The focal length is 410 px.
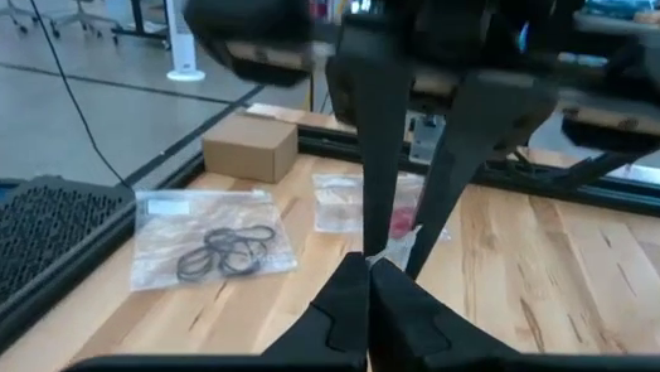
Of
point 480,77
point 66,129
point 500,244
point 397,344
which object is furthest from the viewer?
point 66,129

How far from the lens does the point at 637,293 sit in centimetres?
42.9

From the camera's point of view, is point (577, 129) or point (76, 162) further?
point (76, 162)

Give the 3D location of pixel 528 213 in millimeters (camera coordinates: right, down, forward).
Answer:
(270, 38, 552)

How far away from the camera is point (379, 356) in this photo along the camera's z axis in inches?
3.18

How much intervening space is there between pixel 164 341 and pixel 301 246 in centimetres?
17.4

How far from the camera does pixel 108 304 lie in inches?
14.33

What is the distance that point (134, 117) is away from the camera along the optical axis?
8.894 ft

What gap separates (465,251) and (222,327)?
0.923 ft

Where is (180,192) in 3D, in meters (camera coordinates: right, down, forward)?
(-0.185, 0.008, 0.505)

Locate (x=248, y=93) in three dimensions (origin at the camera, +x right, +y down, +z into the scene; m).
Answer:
(-0.649, -0.731, 3.291)

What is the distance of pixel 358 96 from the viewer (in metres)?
0.140

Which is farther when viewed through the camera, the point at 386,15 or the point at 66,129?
the point at 66,129

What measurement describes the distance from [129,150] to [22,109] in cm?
106.2

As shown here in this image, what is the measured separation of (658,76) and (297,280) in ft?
1.111

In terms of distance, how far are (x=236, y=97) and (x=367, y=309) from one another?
3.275 meters

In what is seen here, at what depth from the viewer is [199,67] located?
3.732 meters

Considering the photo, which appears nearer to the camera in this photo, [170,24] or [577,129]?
[577,129]

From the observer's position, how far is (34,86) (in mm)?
3107

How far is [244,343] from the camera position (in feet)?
1.107

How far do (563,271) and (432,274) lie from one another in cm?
15.3

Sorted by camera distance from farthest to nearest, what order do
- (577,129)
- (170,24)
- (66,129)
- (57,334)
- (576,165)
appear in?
(170,24) → (66,129) → (576,165) → (57,334) → (577,129)

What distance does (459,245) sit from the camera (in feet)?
1.576
